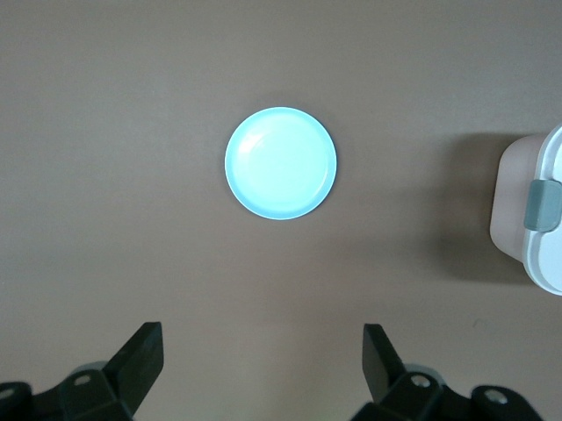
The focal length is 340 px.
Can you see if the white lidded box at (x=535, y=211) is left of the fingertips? no
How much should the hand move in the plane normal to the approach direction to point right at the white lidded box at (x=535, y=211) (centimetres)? 32.7 cm right, 4.2 cm up
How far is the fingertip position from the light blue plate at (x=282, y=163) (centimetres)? roughly 43.7 cm
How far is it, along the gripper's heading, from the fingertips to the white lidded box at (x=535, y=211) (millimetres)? roughly 267 mm
